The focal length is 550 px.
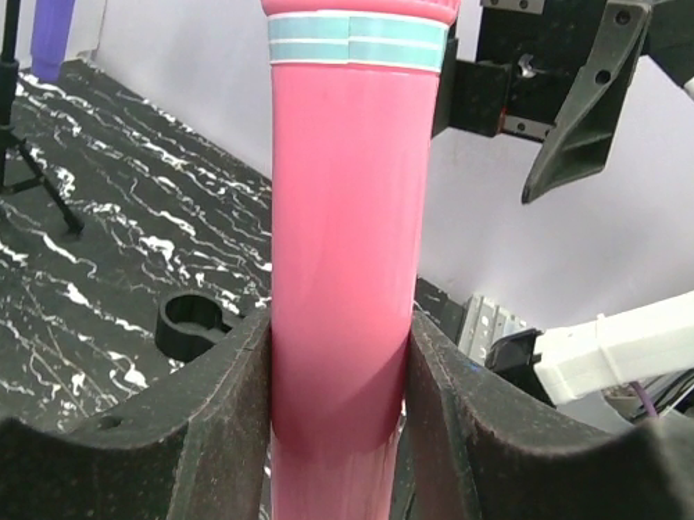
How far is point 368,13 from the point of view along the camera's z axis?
0.310ft

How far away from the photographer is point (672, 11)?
0.340 m

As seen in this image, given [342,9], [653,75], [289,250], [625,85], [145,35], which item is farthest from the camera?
[145,35]

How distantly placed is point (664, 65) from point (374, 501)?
1.252 feet

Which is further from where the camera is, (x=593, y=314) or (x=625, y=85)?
(x=593, y=314)

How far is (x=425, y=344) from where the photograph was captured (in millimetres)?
113

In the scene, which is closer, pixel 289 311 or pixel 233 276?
pixel 289 311

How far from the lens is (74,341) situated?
49.9cm

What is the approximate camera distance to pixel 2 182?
56.1 cm

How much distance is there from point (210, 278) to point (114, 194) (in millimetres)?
166

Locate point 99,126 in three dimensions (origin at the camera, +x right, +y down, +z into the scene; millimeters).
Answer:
(-348, -187, 756)

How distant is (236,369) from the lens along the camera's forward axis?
0.096 m

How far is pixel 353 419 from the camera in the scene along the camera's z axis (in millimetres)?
122

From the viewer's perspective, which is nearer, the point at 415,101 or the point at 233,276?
the point at 415,101

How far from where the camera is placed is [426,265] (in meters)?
0.862

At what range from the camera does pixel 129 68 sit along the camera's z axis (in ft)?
2.928

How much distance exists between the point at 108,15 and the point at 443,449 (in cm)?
97.2

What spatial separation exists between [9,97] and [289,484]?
1.710ft

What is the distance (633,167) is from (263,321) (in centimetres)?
70.9

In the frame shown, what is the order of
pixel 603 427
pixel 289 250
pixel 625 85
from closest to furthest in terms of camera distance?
pixel 289 250
pixel 625 85
pixel 603 427

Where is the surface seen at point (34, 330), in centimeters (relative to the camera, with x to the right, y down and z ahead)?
(-28.3, 6.4, 48.8)

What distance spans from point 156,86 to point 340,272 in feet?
2.895

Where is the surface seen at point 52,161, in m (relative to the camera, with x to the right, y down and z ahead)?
(-0.362, -0.121, 0.660)
